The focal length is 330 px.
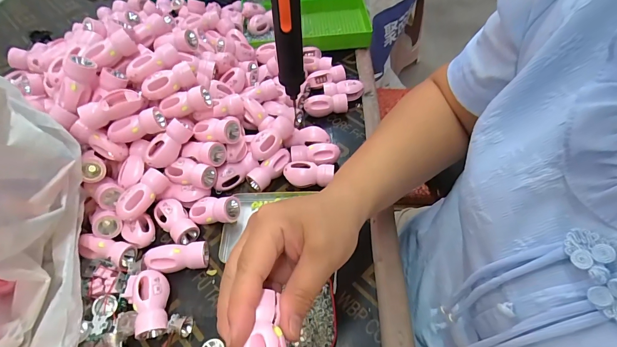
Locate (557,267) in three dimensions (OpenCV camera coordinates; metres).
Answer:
(0.144, 0.054, 0.194)

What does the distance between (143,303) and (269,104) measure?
0.32 m

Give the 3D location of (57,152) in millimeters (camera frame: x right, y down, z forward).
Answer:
(-231, -19, 308)

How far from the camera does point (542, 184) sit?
0.20 metres

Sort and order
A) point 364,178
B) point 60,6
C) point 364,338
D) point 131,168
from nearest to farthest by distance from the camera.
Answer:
1. point 364,178
2. point 364,338
3. point 131,168
4. point 60,6

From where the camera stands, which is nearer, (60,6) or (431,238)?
(431,238)

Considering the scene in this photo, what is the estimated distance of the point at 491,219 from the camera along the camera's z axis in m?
0.23

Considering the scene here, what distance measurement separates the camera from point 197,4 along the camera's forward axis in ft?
2.06

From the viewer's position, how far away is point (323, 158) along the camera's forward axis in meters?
0.45

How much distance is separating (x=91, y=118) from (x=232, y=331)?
1.035ft

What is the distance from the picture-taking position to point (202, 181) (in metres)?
0.41

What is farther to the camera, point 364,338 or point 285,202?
point 364,338

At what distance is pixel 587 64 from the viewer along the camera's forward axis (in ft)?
0.66

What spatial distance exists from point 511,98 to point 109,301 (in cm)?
41.2

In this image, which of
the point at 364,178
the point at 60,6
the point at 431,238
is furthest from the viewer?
the point at 60,6

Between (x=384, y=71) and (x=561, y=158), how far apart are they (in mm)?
1077

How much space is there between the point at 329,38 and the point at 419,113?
32.4 cm

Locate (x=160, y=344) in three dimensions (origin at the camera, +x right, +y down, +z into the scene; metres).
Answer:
(-0.151, 0.175, 0.342)

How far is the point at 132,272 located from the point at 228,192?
0.476 ft

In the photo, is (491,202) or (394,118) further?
(394,118)

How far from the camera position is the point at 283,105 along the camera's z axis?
1.727 feet

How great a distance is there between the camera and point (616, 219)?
0.18 metres

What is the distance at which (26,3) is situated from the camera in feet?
2.79
